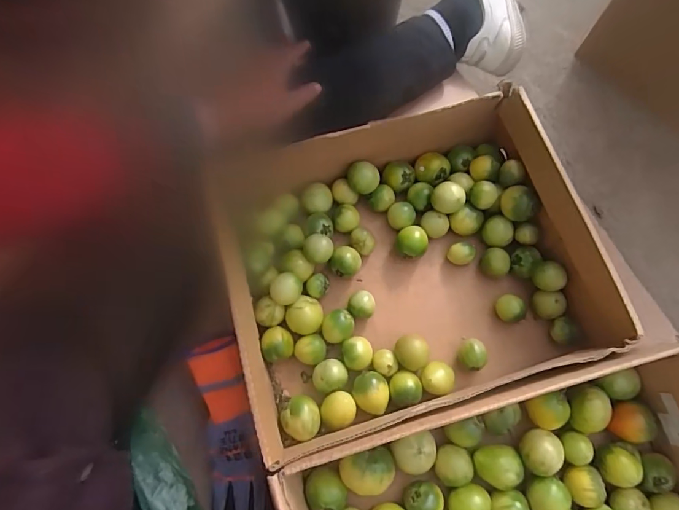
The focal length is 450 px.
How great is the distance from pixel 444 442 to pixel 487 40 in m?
0.488

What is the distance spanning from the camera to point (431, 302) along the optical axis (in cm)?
50.6

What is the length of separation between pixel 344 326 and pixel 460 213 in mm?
175

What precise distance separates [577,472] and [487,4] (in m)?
0.543

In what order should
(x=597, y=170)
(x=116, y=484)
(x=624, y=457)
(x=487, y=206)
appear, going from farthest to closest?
(x=597, y=170)
(x=487, y=206)
(x=624, y=457)
(x=116, y=484)

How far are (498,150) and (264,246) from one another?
0.987 ft

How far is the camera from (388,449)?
419mm

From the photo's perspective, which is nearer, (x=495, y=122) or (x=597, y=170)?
(x=495, y=122)

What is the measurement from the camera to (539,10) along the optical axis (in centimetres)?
73.0

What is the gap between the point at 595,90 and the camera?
0.669m

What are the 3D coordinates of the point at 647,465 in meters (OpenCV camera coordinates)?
(0.288, 0.196, 0.424)

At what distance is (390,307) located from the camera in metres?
0.508

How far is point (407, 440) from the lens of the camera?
16.32 inches

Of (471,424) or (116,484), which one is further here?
(471,424)

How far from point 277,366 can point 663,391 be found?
36.6 centimetres

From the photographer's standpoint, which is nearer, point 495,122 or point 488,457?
point 488,457

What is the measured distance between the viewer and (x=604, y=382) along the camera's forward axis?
0.438m

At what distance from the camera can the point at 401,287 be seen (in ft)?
1.680

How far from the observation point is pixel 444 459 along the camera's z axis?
41.9 cm

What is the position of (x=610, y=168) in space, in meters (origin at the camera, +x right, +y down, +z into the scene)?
(0.392, -0.125, 0.657)

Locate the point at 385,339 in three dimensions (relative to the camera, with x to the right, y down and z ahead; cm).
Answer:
(5.0, 9.3, 50.1)

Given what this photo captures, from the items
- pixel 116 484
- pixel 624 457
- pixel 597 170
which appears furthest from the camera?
pixel 597 170

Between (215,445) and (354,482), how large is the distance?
0.495ft
